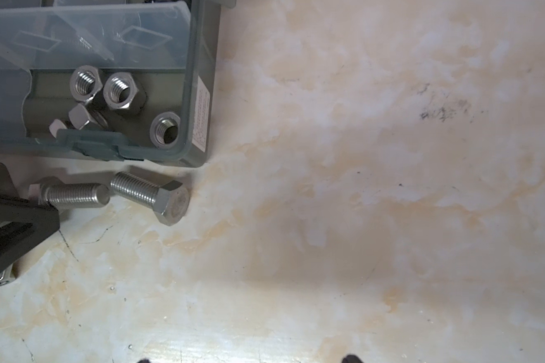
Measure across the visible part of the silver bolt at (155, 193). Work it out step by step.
Physical size ≈ 5.0 cm
Edge pixels: (122, 172), (185, 212)
Size in pixels = √((185 - 122)² + (212 - 172)²) = 75 px
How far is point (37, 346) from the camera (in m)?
0.206
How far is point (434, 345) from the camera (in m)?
0.161
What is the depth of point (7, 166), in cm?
21.7
